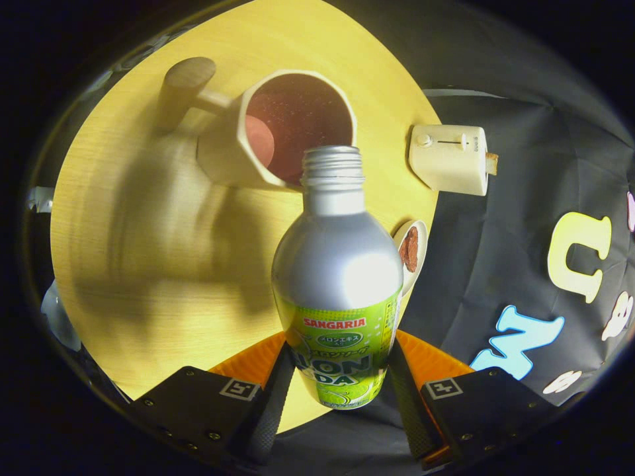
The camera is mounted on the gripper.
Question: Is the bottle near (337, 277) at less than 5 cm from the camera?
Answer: Nope.

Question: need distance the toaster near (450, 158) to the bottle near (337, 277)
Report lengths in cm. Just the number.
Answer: 43.8

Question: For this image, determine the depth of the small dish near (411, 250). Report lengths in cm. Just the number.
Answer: 48.7

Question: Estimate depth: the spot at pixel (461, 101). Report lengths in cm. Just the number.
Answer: 59.4

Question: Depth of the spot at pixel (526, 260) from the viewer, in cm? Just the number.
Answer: 42.8

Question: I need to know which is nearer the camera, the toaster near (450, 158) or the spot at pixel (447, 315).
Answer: toaster near (450, 158)

